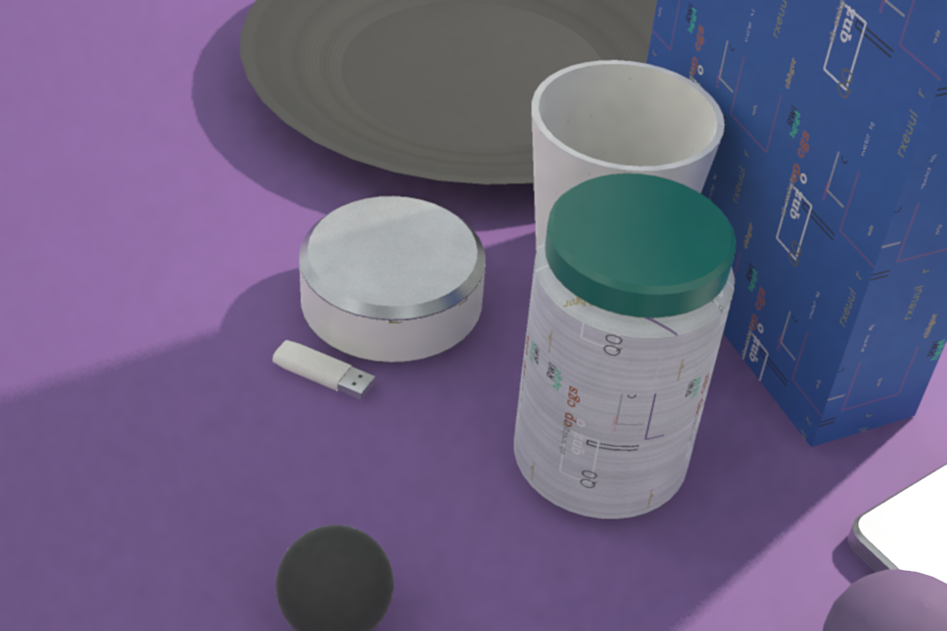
(1) Please tell me the depth of the USB stick at [324, 369] as seen from the camera. No need to be exact. Write numbers in words.
Solution: Fifty-seven centimetres
(2) how far apart the plate at [429, 74] and the USB stick at [324, 369]
No need to be exact. Write numbers in words.
Solution: Twenty-five centimetres
(3) Estimate depth: the plate at [429, 74]. No need to be exact. Write numbers in words.
Solution: Seventy-six centimetres
(4) does the point at [513, 359] sit closer to the lens than the ball at [334, 581] does
Reply YES or NO.
Solution: NO
(5) Which lies at a shorter distance from the camera: the can at [392, 279] or the point at [823, 94]?
Solution: The point at [823, 94]
(6) Quick one: depth of the point at [745, 468]? No need to be exact. Write numbers in words.
Solution: Fifty-six centimetres
